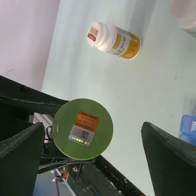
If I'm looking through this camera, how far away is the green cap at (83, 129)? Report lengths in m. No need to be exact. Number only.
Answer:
0.15
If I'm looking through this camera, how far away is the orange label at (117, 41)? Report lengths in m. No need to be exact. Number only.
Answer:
0.33
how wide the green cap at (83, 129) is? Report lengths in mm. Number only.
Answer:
48
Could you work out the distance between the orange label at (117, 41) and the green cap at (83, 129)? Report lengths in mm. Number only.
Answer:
231
